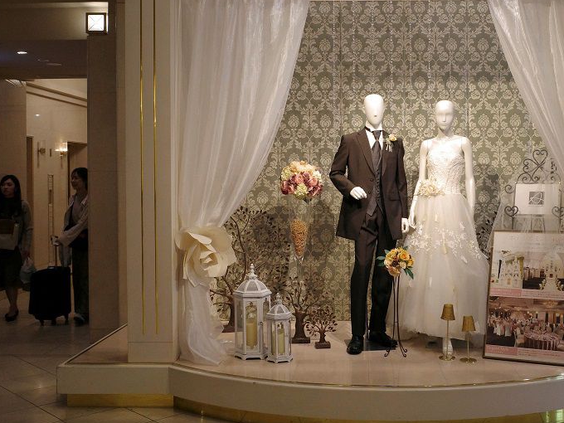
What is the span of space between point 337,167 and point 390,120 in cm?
98

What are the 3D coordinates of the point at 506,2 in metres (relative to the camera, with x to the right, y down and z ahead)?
(1.51, -1.41, 4.92)

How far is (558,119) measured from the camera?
15.9 feet

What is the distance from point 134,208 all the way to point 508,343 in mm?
2604

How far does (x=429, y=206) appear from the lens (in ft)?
17.2

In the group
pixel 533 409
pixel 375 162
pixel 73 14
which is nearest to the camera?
pixel 533 409

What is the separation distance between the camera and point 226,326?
5823 mm

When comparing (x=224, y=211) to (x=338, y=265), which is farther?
(x=338, y=265)

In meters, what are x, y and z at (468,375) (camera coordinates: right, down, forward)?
(1.13, 1.00, 4.45)

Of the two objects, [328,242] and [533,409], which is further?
[328,242]

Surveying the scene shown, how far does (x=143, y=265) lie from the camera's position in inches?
187

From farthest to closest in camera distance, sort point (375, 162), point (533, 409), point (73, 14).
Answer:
point (73, 14)
point (375, 162)
point (533, 409)

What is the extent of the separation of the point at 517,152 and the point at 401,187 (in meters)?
1.33

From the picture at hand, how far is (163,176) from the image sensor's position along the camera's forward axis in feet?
15.5

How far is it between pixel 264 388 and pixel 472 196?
2.04 metres

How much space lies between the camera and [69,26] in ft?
23.3

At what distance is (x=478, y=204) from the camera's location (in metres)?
5.96

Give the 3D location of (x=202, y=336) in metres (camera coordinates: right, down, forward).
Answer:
(-0.51, 0.81, 4.78)

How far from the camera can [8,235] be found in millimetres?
7941

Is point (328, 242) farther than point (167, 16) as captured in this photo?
Yes

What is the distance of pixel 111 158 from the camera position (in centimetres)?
645

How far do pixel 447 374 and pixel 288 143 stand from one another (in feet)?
7.97

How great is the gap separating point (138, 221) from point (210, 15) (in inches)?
57.0
